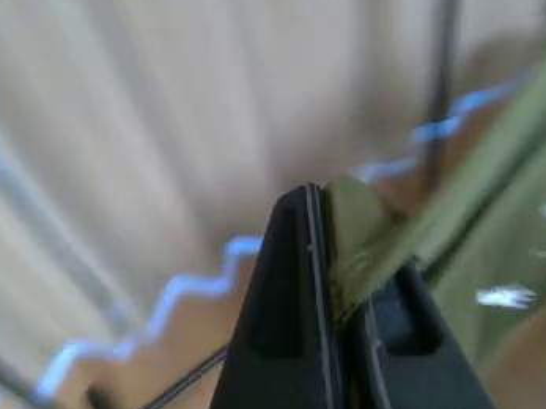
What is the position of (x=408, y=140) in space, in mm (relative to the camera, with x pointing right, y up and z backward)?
(333, 158, -1255)

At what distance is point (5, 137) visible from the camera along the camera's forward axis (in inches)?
27.22

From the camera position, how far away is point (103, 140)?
2.656 feet

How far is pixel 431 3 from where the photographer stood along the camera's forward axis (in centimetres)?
102.0

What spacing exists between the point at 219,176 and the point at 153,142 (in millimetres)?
196

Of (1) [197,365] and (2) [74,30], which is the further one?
(1) [197,365]

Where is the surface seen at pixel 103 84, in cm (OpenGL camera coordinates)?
(-24.1, 17.1, -73.5)

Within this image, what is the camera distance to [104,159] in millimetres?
839

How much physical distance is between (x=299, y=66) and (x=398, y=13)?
223mm

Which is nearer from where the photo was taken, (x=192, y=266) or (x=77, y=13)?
(x=77, y=13)

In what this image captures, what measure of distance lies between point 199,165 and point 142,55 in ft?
0.835

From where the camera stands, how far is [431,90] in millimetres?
1191

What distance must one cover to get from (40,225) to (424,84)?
0.853 meters

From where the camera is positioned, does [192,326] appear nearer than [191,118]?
No

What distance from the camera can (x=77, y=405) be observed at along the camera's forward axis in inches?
40.18

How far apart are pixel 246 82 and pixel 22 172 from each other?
37.6 centimetres

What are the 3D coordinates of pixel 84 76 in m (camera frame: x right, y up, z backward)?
(-0.262, 0.178, -0.720)

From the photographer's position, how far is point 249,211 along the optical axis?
1.103m

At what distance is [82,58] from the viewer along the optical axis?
701 millimetres

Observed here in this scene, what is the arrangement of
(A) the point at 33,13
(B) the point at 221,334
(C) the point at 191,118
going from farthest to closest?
(B) the point at 221,334
(C) the point at 191,118
(A) the point at 33,13

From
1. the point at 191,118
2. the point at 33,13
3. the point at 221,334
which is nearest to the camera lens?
the point at 33,13

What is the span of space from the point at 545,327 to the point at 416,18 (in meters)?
0.658

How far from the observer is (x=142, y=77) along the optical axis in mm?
783
